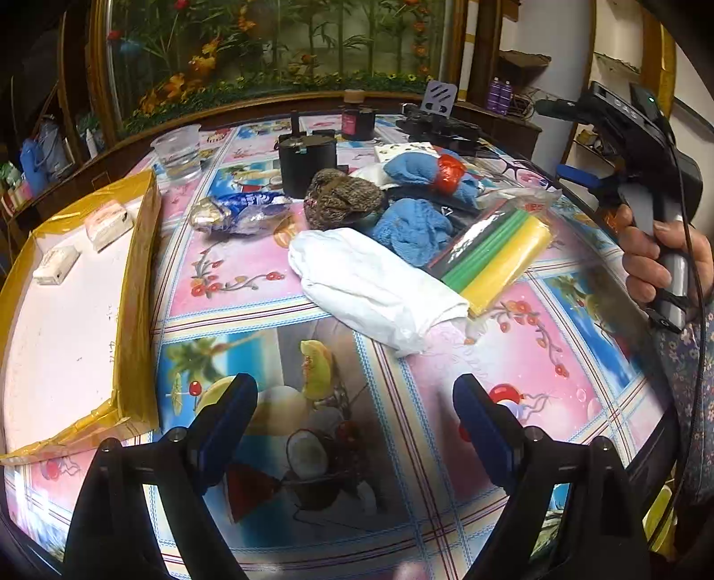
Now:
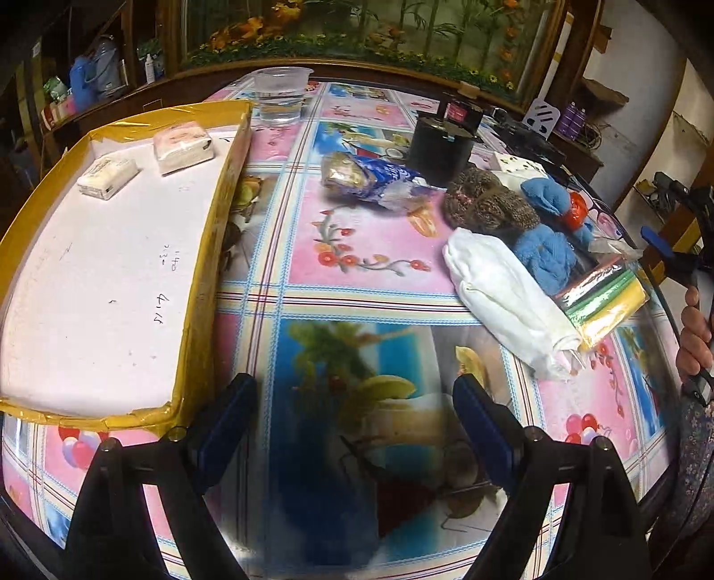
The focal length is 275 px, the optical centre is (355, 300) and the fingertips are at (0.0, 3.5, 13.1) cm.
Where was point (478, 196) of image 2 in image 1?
[319, 195]
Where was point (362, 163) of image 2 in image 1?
[220, 202]
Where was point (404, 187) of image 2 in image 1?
[256, 211]
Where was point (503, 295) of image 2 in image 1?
[344, 281]
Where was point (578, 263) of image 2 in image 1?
[459, 224]
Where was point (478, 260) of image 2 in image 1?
[314, 255]
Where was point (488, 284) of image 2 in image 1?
[327, 275]
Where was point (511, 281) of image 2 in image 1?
[354, 265]
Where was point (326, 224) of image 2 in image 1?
[202, 261]
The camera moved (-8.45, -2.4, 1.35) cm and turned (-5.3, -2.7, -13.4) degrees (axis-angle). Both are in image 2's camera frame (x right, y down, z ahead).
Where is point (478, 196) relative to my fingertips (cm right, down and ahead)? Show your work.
Match in image 1: (319, 195)
Lens distortion: too large to triangulate
Depth ~ 17.4 cm
Right of the camera ~ 8.8 cm
Down from the camera ~ -7.5 cm
Offset = (right, down, depth) - fingertips = (8.8, -7.5, 17.4) - (0.0, 3.5, 13.1) = (8.8, -11.0, 4.3) cm
Between the fingers? no
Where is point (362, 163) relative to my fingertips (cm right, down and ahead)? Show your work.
Match in image 1: (220, 202)
Lens distortion: too large to triangulate
Depth ~ 18.3 cm
Right of the camera ~ 0.5 cm
Down from the camera ~ -10.0 cm
Offset = (right, down, depth) - fingertips = (0.5, -10.0, 18.3) - (0.0, 3.5, 13.1) = (0.5, -13.5, 5.2) cm
Between the fingers? no
